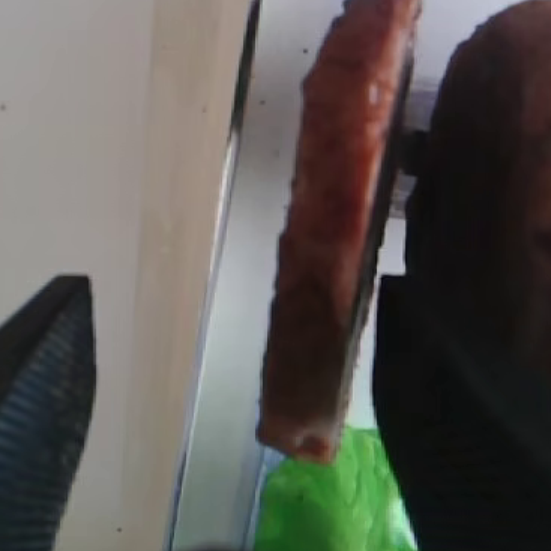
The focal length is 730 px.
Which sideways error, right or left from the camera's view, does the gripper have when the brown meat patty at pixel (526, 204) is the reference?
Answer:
left
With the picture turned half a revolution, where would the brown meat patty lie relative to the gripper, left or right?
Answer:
left
